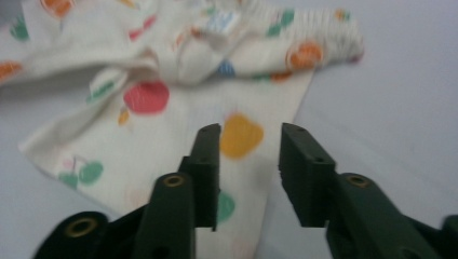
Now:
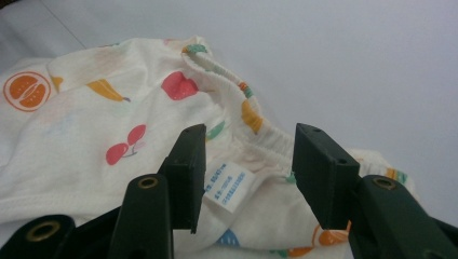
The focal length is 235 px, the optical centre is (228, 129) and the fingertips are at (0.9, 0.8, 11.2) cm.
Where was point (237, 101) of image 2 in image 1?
out of view
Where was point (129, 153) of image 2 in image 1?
[145, 31]
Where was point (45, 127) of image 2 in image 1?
[82, 13]
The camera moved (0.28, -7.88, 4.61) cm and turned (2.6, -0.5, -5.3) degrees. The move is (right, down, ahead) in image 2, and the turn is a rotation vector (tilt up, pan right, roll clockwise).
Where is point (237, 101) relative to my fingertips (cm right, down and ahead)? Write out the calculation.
Same point in image 1: out of view, so can't triangulate
Depth ≈ 14.8 cm
Right of the camera = (x − centre x) × depth / focal length = (237 − 228) × 14.8 / 235 = 0.6 cm
Down from the camera = (y − centre y) × depth / focal length = (101 − 129) × 14.8 / 235 = -1.8 cm
Offset = (right, down, depth) − fingertips = (0.6, -1.8, 14.8) − (0.9, 0.8, 11.2) = (-0.3, -2.6, 3.6) cm
If I closed now, would that point be between the fingertips? no
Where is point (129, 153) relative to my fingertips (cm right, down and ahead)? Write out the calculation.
Same point in image 1: (145, 31)
Lens distortion: small
Without the rotation = (145, 31) rotated by (-2.6, 0.5, 5.3) degrees = (157, 37)
Parallax in y = 37 − 153 = -116 px
Pixels from centre = 37 − 129 = -92 px
Depth = (focal length × move down − pixels from centre × move ahead) / parallax = (235 × (-7.88) − (-92) × 4.61) / (-116) = (-1851.8 − (-424.12)) / (-116) = -1427.68 / (-116) = 12.3 cm
Right of the camera = (x − centre x) × depth / focal length = (129 − 228) × 12.3 / 235 = -5.2 cm
Down from the camera = (y − centre y) × depth / focal length = (153 − 129) × 12.3 / 235 = 1.3 cm
Offset = (right, down, depth) − fingertips = (-5.2, 1.3, 12.3) − (0.9, 0.8, 11.2) = (-6.1, 0.5, 1.1) cm
If I closed now, would that point be between the fingertips? no
